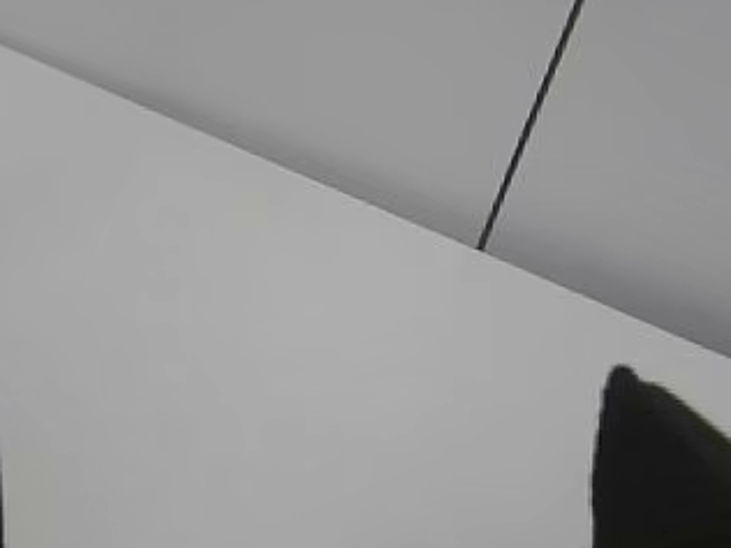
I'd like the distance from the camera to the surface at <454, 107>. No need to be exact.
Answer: approximately 62cm
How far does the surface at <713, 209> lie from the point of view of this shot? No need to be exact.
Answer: approximately 61cm
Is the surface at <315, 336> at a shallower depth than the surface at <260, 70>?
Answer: yes
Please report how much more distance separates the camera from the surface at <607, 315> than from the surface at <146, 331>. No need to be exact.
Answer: approximately 11cm
